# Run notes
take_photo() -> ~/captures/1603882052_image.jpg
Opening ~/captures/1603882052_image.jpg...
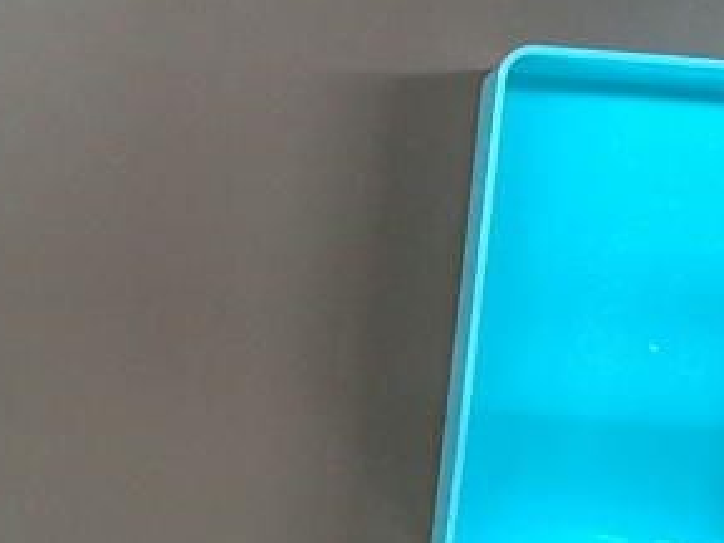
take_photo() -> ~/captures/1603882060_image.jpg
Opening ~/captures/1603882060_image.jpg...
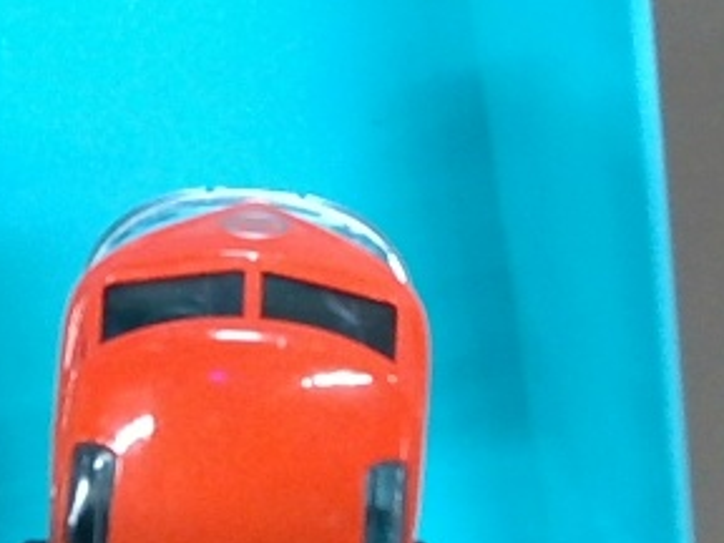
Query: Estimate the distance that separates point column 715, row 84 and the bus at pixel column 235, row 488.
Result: About 24.6 centimeters.
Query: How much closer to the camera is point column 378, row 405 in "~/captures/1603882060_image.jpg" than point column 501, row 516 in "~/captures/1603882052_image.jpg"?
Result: 45.9 centimeters.
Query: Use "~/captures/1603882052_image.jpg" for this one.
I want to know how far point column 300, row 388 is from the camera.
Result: About 55.8 centimeters.
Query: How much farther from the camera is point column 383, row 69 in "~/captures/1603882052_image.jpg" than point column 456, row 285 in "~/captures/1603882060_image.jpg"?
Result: 20.5 centimeters.
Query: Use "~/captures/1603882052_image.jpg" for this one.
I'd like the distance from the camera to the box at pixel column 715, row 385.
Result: About 56.8 centimeters.
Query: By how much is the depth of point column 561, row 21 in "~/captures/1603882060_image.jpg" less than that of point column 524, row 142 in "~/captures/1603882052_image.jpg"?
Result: 27.5 centimeters.
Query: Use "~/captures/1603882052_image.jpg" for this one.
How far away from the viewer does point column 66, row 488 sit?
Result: About 56.5 centimeters.
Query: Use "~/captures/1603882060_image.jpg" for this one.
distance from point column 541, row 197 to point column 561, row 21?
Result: About 5.6 centimeters.
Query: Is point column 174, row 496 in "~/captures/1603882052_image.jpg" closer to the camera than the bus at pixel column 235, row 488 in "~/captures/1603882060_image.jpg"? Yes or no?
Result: No.
